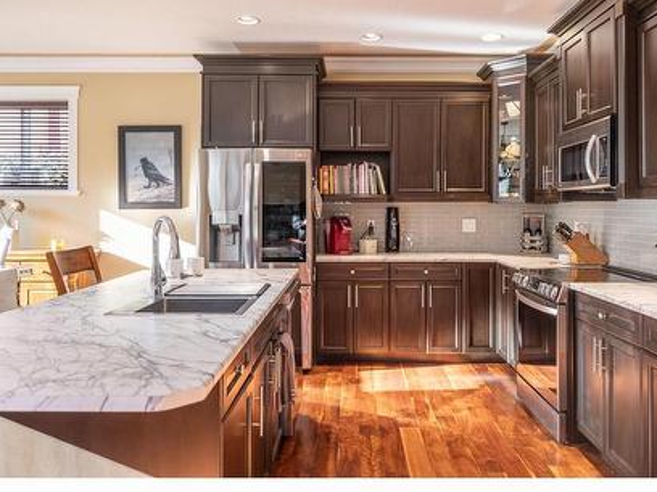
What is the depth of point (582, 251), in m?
3.967
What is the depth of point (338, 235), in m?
4.895
